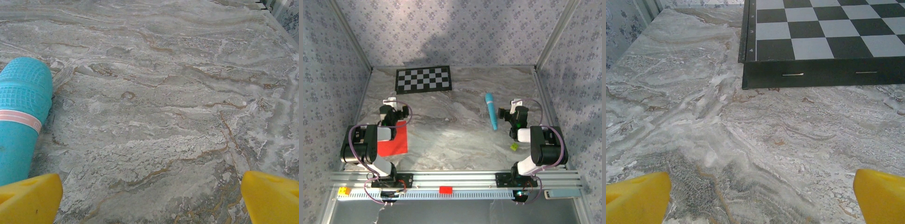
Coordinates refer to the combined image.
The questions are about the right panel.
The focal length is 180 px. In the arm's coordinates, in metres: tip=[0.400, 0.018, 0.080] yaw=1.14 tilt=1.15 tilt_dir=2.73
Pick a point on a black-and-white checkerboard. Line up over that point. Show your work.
Black-and-white checkerboard: pixel (825, 32)
Where the gripper would land: (762, 210)
Gap right in the picture ≈ 0.078 m
Gap up in the picture ≈ 0.181 m
Picture right, in the arm's axes = (cos(yaw), sin(yaw)) = (cos(1.14), sin(1.14)) = (0.418, 0.909)
Picture up, in the arm's axes = (-sin(yaw), cos(yaw)) = (-0.909, 0.418)
Move = gap right × picture right + gap up × picture up = 0.078 × (0.418, 0.909) + 0.181 × (-0.909, 0.418) = (-0.132, 0.147) m
Target = tip + move = (0.400, 0.018) + (-0.132, 0.147) = (0.268, 0.165) m
Length of the move = √((-0.132)² + 0.147²) = 0.198 m
Lined up before the move (within 0.02 m)? 0.198 ≥ 0.02, so no
